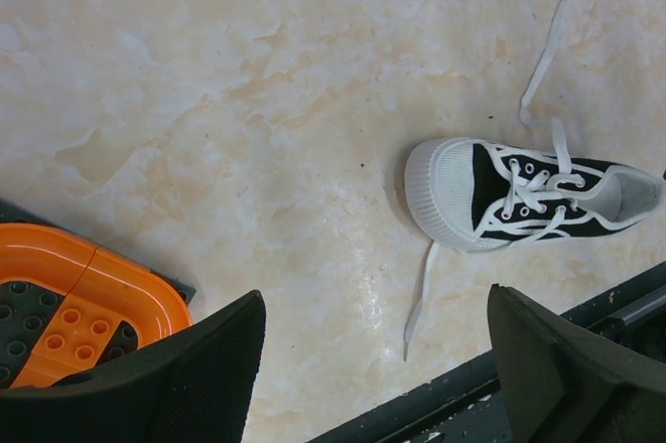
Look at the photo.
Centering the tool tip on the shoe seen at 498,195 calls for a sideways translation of 10cm to the right.
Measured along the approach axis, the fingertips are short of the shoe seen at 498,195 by 18cm.
